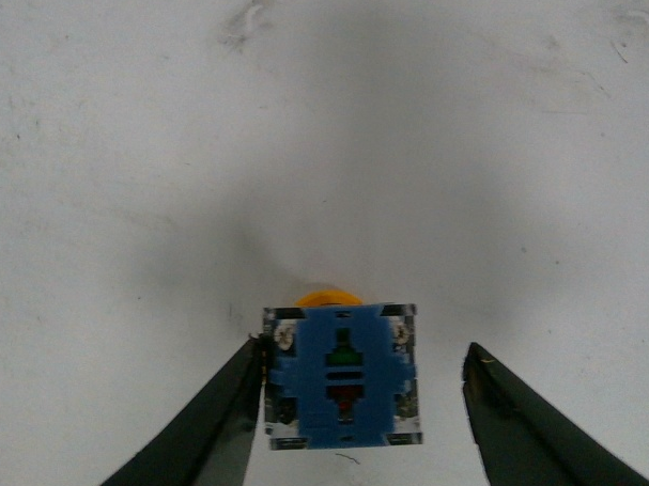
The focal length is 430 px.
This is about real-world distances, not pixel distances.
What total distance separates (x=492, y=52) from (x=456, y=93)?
0.082 ft

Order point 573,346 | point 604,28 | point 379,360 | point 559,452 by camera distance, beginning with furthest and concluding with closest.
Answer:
point 604,28, point 573,346, point 379,360, point 559,452

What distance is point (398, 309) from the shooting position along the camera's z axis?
0.300ft

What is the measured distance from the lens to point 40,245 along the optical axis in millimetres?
163

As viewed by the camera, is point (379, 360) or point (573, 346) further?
point (573, 346)

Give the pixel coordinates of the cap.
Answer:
(328, 299)

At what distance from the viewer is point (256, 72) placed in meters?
0.176

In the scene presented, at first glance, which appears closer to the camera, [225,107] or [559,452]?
[559,452]

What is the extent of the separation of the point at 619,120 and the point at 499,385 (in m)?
0.152

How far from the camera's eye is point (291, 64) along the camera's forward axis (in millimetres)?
177

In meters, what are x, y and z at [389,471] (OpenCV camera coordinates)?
(0.024, 0.084, 0.154)

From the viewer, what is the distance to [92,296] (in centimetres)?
16.0

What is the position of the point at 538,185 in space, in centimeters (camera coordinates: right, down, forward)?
(8.6, -2.3, 17.3)

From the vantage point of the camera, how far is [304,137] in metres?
0.173

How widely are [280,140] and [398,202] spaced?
0.175 ft

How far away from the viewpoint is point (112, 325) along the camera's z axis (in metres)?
0.159

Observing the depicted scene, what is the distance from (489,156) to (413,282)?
0.199 feet

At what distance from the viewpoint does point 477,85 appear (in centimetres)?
17.9
